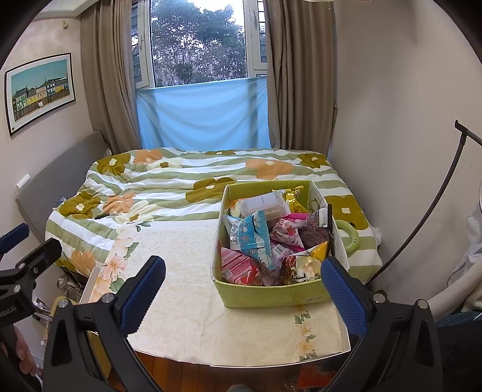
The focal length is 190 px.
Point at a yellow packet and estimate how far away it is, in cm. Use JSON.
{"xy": [318, 253], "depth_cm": 34.9}
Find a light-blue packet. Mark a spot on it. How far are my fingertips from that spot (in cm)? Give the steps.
Where the fingertips would meet: pixel (243, 256), depth ≈ 12.9 cm
Light-blue packet: pixel (248, 233), depth ≈ 37.0 cm
Forward = object depth − fingertip depth = 37.0 − 12.9 = 24.1 cm
Right of the fingertips ≈ 1.3 cm
Down from the fingertips ≈ 2.0 cm
Distance = √(forward² + right² + down²) = √(24.1² + 1.3² + 2.0²) = 24.2 cm
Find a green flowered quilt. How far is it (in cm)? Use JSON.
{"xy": [136, 188], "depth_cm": 118.8}
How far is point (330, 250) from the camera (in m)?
0.36
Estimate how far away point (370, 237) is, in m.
0.72
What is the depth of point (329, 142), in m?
1.63
